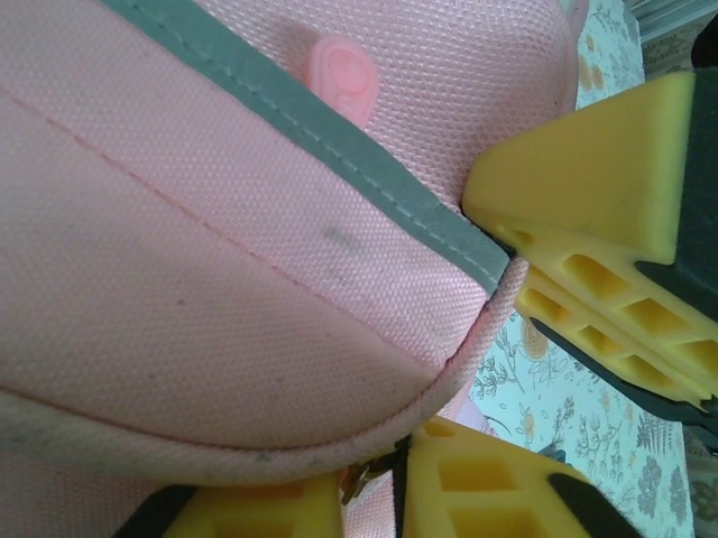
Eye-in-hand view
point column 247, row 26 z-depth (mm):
68
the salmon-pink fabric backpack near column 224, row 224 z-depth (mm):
61
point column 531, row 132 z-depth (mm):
83
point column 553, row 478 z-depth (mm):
63
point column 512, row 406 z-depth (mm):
301
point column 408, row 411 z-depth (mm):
71
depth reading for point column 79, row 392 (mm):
51
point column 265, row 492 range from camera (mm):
61
